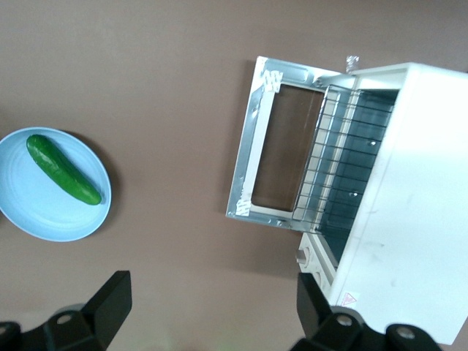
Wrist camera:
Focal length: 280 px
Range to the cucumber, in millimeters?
Approximately 490 mm.

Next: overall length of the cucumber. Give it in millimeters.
Approximately 159 mm.

